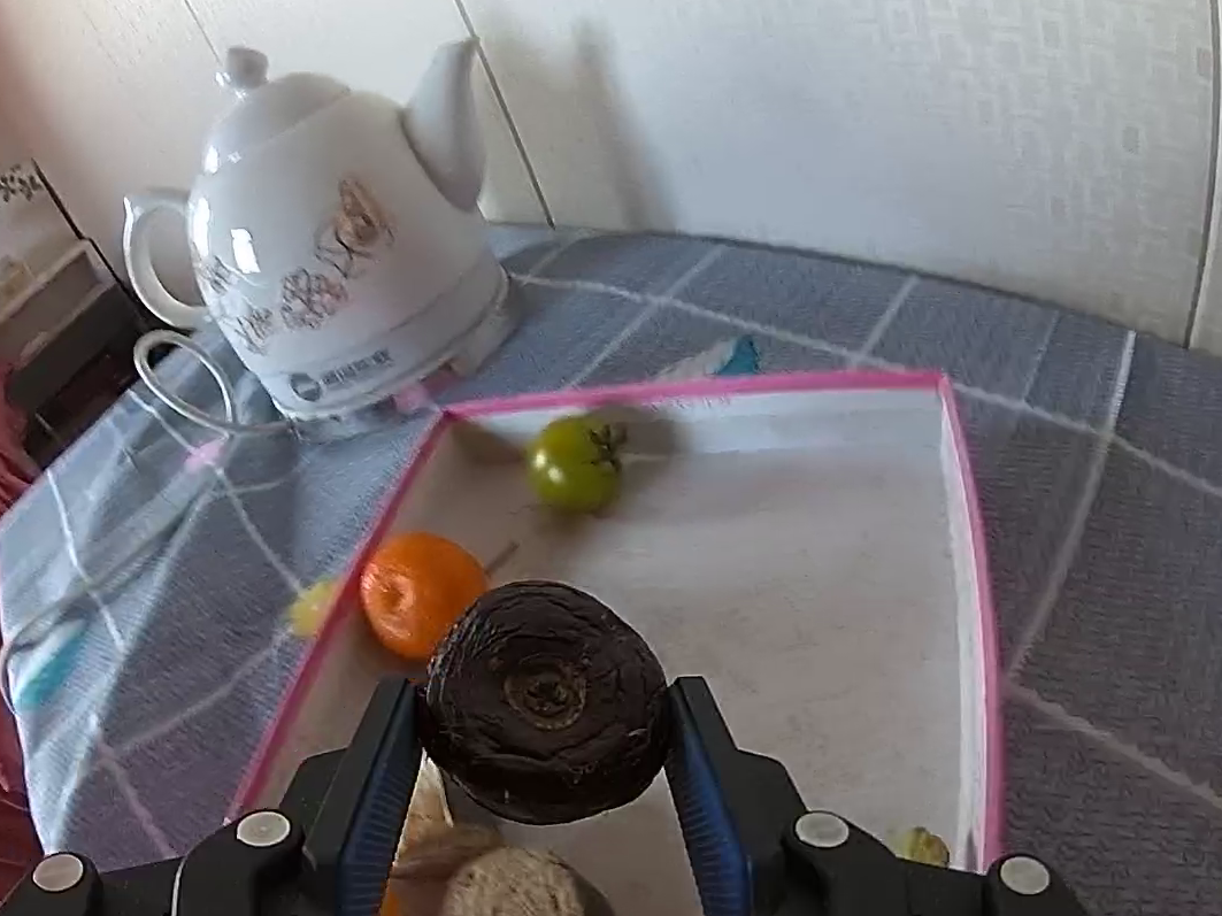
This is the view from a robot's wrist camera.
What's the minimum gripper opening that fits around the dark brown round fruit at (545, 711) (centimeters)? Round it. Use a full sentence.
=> To grasp the dark brown round fruit at (545, 711), the gripper must open about 4 cm.
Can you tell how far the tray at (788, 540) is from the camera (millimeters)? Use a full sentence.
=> The tray at (788, 540) is at a depth of 208 mm.
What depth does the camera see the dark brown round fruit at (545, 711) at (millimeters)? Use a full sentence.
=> From where the picture was taken, the dark brown round fruit at (545, 711) is about 107 mm away.
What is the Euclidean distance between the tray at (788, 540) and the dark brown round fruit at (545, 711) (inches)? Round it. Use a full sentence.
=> The distance of the tray at (788, 540) from the dark brown round fruit at (545, 711) is about 5 in.
